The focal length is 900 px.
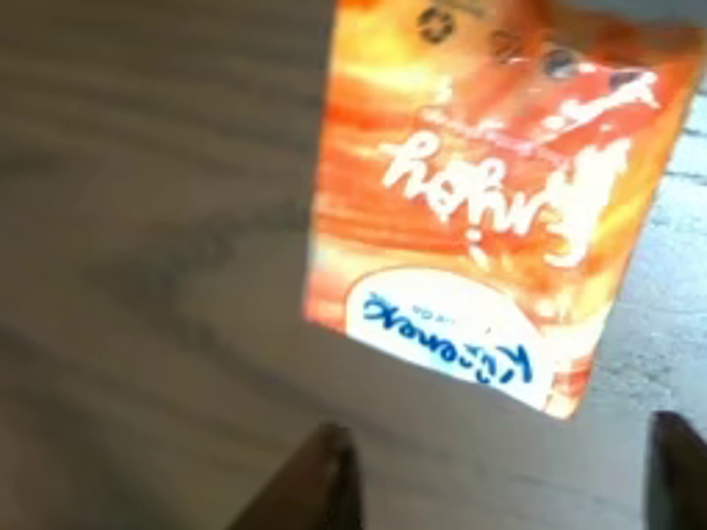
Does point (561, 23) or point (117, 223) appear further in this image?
point (117, 223)

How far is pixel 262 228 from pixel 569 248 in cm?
8.2

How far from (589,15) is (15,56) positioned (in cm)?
12.7

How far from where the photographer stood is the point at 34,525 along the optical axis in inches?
11.99

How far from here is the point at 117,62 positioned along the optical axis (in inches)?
7.15

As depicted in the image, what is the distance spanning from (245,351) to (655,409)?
94 mm

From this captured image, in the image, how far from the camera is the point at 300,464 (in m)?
0.086

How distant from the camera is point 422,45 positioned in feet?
0.388

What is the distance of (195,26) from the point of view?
0.169m

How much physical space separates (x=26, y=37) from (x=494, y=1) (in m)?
0.112

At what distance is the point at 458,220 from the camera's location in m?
0.133

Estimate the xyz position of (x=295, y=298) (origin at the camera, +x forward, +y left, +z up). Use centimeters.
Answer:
(20.1, 1.2, -0.7)

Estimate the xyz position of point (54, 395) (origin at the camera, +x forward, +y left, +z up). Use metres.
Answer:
(0.258, 0.078, -0.034)

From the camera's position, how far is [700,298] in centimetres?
16.1

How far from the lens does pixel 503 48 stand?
0.375 ft

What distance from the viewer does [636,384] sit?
17.9 centimetres

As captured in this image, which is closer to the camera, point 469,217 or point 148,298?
point 469,217

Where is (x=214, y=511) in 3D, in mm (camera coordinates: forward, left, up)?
(263, 36, -67)

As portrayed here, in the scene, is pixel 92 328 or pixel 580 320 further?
pixel 92 328

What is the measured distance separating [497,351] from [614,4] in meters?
0.060

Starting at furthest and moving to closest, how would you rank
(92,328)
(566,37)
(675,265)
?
1. (92,328)
2. (675,265)
3. (566,37)

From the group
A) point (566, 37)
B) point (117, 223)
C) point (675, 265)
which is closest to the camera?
point (566, 37)

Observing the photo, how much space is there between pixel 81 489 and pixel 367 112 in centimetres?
19.3
